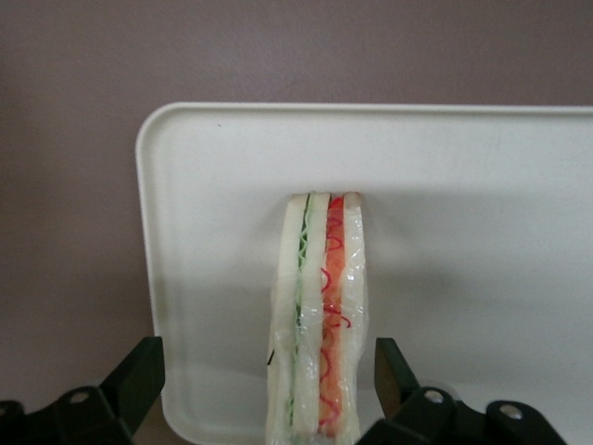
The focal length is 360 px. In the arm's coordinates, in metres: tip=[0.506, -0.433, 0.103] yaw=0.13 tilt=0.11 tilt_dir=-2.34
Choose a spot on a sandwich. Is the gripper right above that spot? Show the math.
Sandwich: at (320, 316)
Going straight down, the gripper lands at: (277, 322)
Error right in the picture: about 0.021 m
Error up in the picture: about 0.003 m
Picture right, in the arm's axes = (cos(yaw), sin(yaw)) = (cos(0.13), sin(0.13)) = (0.992, 0.130)
Picture up, in the arm's axes = (-sin(yaw), cos(yaw)) = (-0.130, 0.992)
Move = error right * picture right + error up * picture up = 0.021 * (0.992, 0.130) + 0.003 * (-0.130, 0.992) = (0.020, 0.006) m
Goal = tip + move = (0.506, -0.433) + (0.020, 0.006) = (0.526, -0.427) m
Distance to move = sqrt(0.020^2 + 0.006^2) = 0.021 m
Lined up (within 0.02 m)? 0.021 >= 0.02, so no
